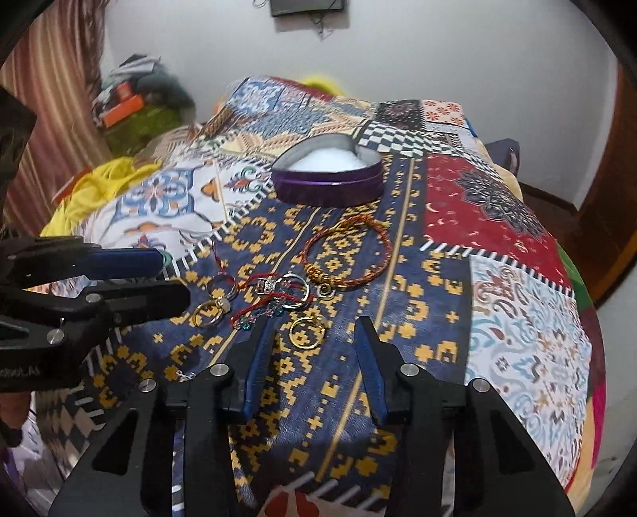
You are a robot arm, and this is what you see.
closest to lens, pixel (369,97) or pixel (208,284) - pixel (208,284)
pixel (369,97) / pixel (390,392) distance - 148.9 centimeters
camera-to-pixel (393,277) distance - 14.2 centimeters
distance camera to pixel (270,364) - 11.4 centimeters
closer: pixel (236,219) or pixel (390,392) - pixel (390,392)
